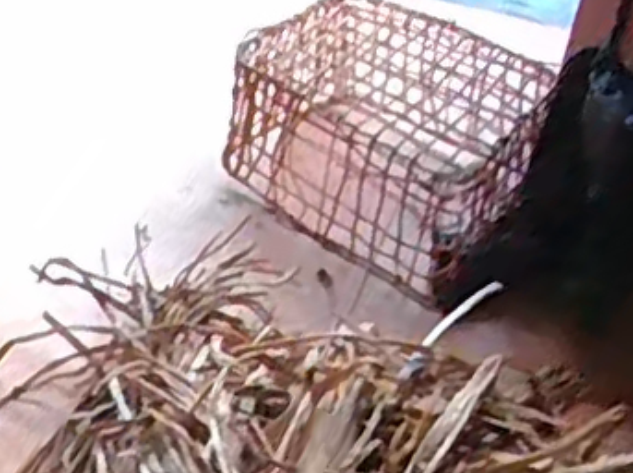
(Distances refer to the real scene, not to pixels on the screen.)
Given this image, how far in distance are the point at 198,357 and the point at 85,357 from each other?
7.34 inches

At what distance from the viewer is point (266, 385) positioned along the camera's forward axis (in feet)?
3.307

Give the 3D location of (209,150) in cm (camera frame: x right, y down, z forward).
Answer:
(-14.9, -11.9, 144.0)

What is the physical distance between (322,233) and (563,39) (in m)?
0.727

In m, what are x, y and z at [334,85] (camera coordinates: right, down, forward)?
(0.025, -0.205, 1.413)

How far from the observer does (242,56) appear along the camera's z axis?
1345mm

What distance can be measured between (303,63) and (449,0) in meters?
0.557

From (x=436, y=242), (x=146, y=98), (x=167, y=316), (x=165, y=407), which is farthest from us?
(x=146, y=98)

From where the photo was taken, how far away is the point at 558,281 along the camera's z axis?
4.959ft

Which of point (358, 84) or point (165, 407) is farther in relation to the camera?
point (358, 84)

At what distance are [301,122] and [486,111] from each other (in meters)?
0.249

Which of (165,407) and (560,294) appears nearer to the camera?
(165,407)

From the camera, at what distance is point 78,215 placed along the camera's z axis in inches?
55.16

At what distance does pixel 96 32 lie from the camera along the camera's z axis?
1.689 metres

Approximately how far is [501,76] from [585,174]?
0.553ft

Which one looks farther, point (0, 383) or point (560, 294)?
point (560, 294)

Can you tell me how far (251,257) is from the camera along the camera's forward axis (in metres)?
1.270

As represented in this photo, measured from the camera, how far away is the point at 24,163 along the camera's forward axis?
151.2 cm

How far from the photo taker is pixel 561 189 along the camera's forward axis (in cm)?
136.9

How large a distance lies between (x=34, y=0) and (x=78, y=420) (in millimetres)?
850

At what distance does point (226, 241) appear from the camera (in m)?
1.243

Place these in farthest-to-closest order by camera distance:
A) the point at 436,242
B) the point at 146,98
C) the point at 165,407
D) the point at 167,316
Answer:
the point at 146,98 > the point at 436,242 > the point at 167,316 > the point at 165,407

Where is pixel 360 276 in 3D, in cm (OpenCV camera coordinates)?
(5.8, 5.2, 134.6)
